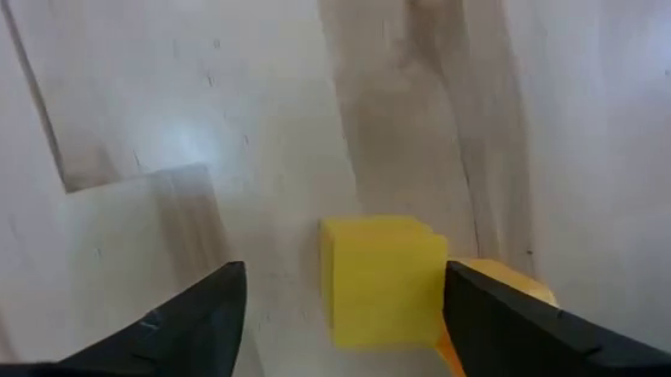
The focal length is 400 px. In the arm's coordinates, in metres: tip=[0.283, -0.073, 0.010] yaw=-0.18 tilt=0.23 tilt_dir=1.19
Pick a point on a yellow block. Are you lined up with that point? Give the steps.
Yellow block: pixel (385, 257)
Where the gripper would land: (353, 281)
Error right in the picture ≈ 0.008 m
Error up in the picture ≈ 0.008 m
Picture right, in the arm's axes = (cos(yaw), sin(yaw)) = (cos(-0.18), sin(-0.18)) = (0.984, -0.179)
Picture up, in the arm's axes = (-sin(yaw), cos(yaw)) = (0.179, 0.984)
Move = error right × picture right + error up × picture up = 0.008 × (0.984, -0.179) + 0.008 × (0.179, 0.984) = (0.009, 0.006) m
Goal = tip + move = (0.283, -0.073) + (0.009, 0.006) = (0.292, -0.067) m
Length of the move = √(0.009² + 0.006²) = 0.011 m
Lined up (within 0.02 m)? 0.011 < 0.02, so yes
